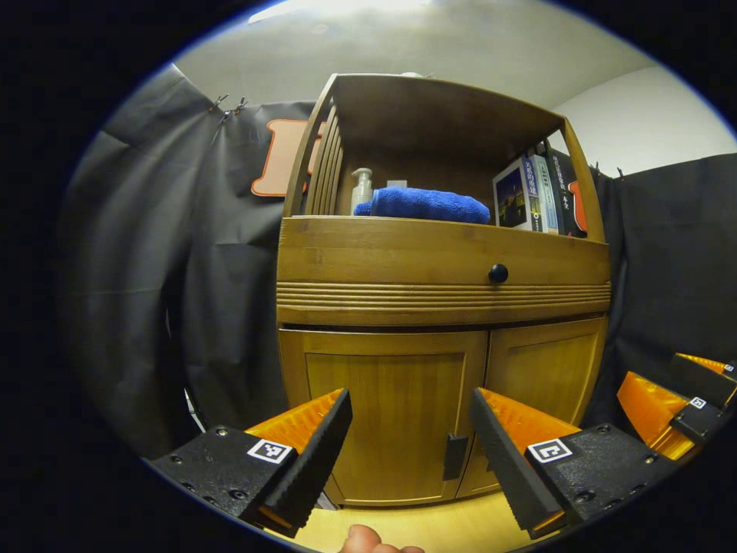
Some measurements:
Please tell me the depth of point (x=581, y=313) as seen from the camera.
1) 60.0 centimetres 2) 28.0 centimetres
2)
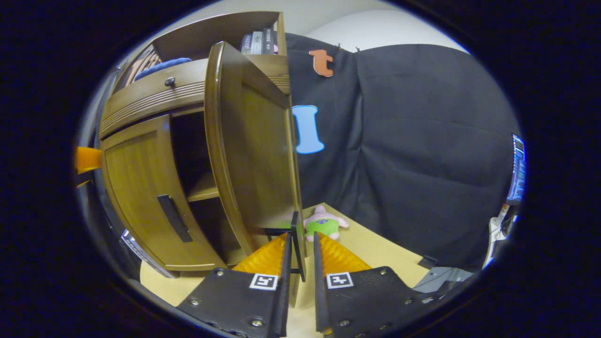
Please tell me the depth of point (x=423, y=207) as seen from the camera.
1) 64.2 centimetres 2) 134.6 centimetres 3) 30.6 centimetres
1)
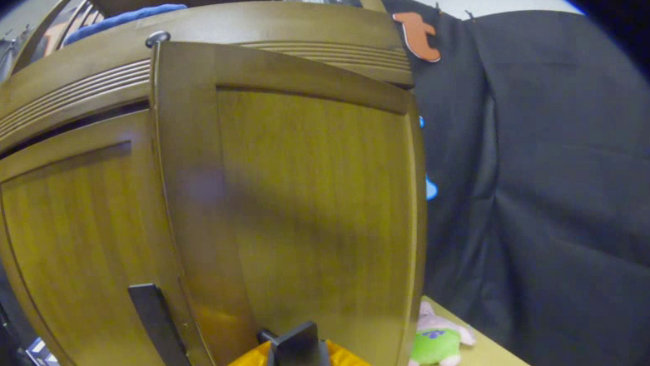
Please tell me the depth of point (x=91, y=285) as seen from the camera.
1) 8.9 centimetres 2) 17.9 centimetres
2)
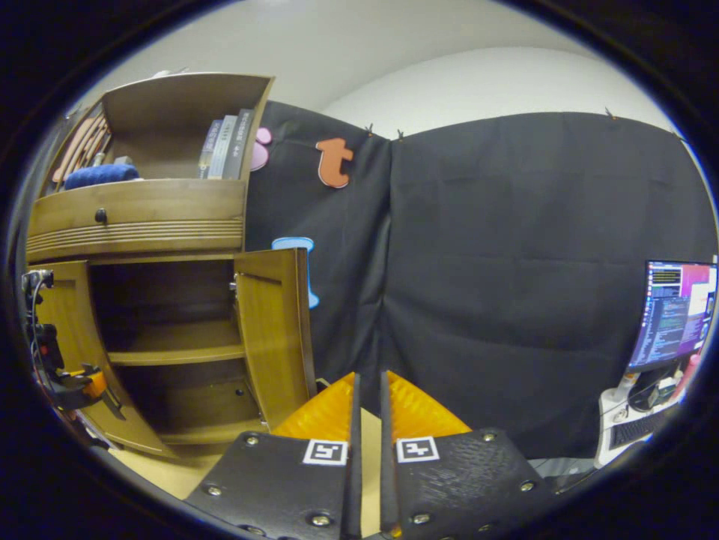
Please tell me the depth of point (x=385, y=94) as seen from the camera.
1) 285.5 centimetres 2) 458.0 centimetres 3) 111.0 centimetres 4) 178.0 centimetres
4)
